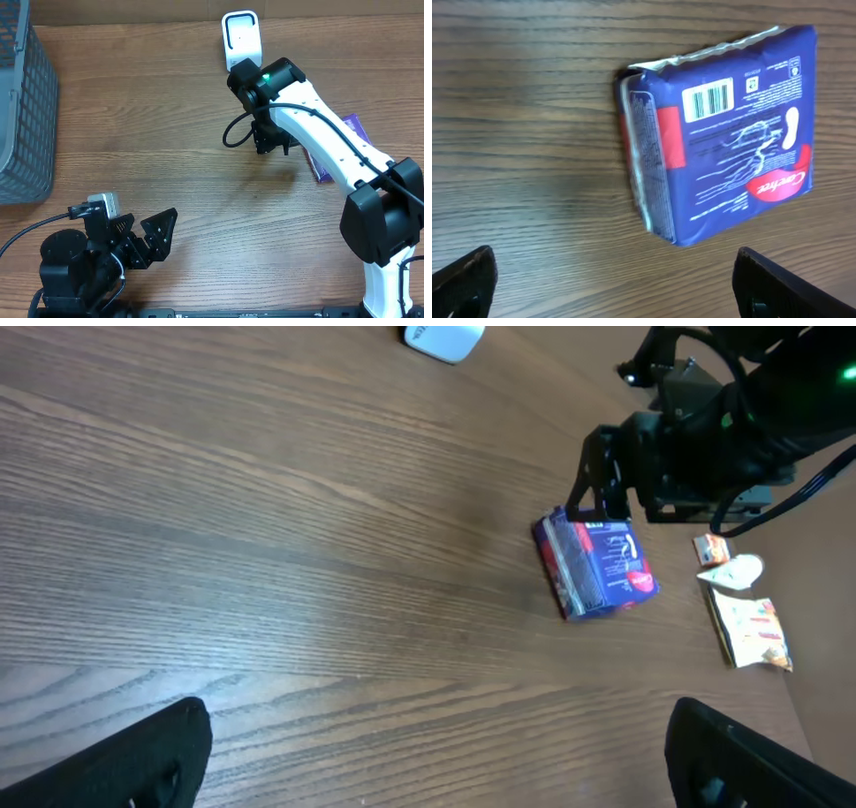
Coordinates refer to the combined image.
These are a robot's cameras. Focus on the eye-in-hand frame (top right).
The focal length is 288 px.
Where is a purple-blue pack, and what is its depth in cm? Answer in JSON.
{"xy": [723, 132], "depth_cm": 17.5}
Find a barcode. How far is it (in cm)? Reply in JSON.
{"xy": [710, 100], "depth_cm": 16.6}
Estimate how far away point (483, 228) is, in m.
0.202
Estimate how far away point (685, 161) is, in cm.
17.2
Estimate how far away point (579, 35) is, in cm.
18.4
